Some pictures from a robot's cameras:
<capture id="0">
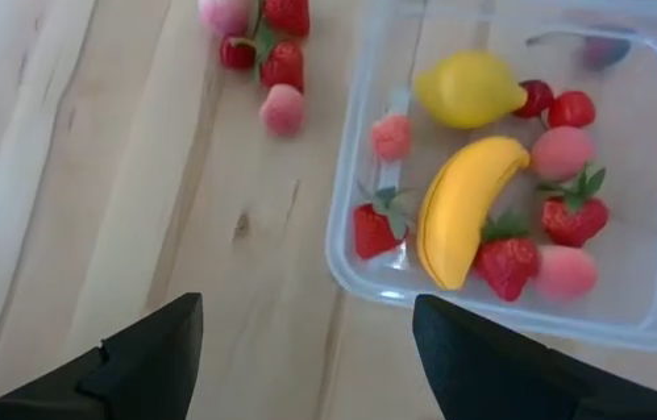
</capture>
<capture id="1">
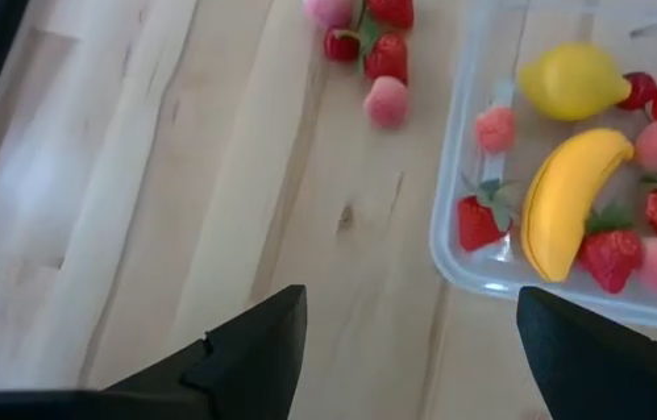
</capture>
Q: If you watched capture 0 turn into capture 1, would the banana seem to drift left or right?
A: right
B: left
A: A: right
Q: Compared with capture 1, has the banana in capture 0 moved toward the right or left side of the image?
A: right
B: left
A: B: left
